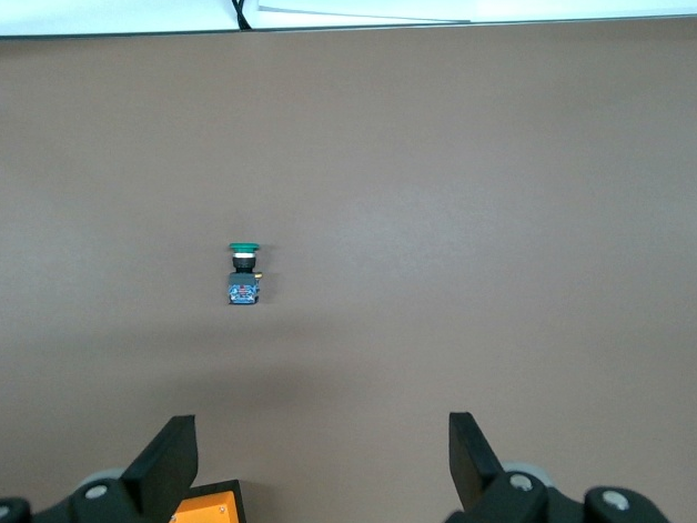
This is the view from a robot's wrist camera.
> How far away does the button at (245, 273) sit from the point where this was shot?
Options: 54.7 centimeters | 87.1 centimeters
54.7 centimeters
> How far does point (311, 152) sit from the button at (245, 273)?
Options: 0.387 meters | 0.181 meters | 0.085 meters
0.181 meters
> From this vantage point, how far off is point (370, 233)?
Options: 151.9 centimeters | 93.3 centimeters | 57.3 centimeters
57.3 centimeters
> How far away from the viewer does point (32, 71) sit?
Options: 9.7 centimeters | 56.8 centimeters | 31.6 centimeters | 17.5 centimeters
56.8 centimeters
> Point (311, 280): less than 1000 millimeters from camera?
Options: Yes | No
Yes
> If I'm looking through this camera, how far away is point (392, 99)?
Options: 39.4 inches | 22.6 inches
22.6 inches
